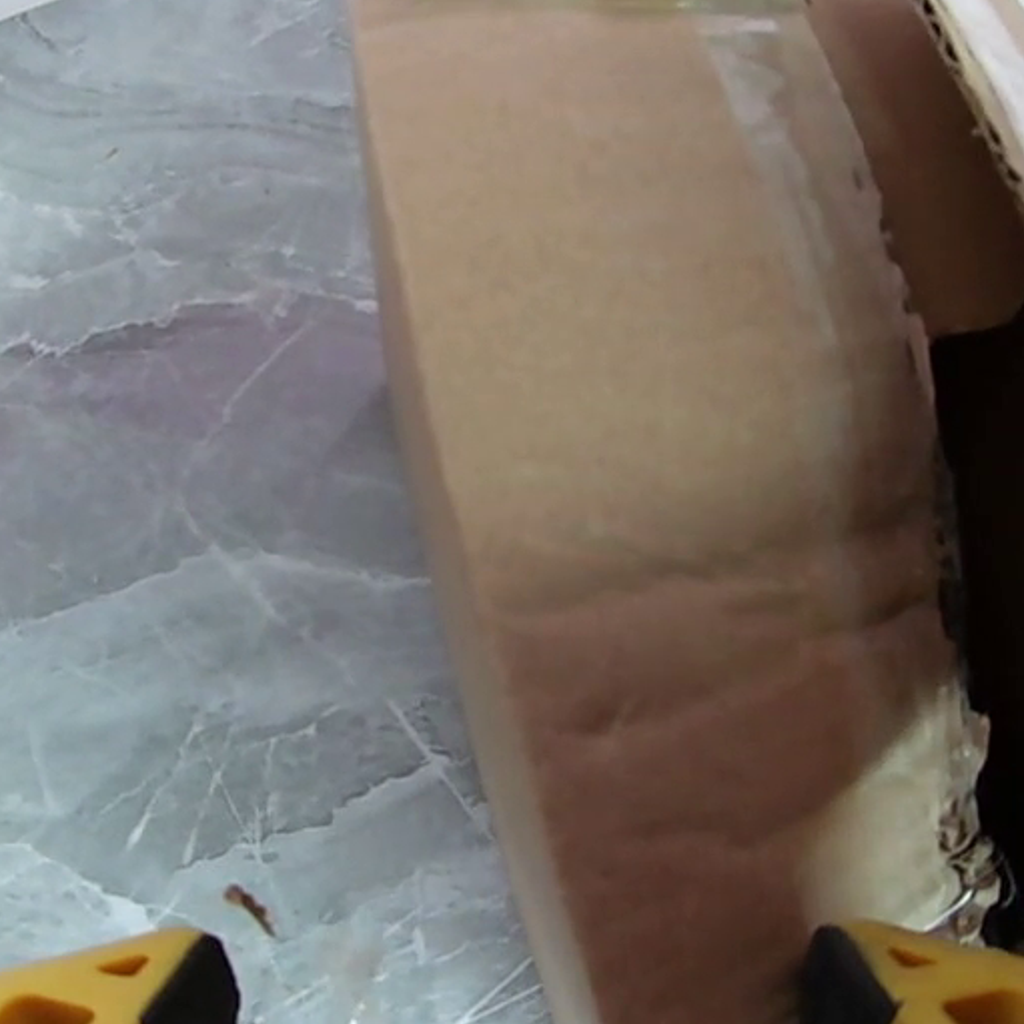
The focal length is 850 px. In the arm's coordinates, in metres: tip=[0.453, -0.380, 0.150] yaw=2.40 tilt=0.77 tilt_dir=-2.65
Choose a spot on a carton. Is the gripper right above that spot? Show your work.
Carton: at (796, 367)
Spot straight below the gripper: (545, 971)
Error right in the picture ≈ 0.024 m
Error up in the picture ≈ 0.069 m
Picture right, in the arm's axes = (cos(yaw), sin(yaw)) = (cos(2.40), sin(2.40)) = (-0.737, 0.675)
Picture up, in the arm's axes = (-sin(yaw), cos(yaw)) = (-0.675, -0.737)
Move = error right × picture right + error up × picture up = 0.024 × (-0.737, 0.675) + 0.069 × (-0.675, -0.737) = (-0.064, -0.035) m
New position = tip + move = (0.453, -0.380) + (-0.064, -0.035) = (0.389, -0.415) m
Distance to move = √((-0.064)² + (-0.035)²) = 0.073 m
Lined up (within 0.02 m)? 0.073 ≥ 0.02, so no
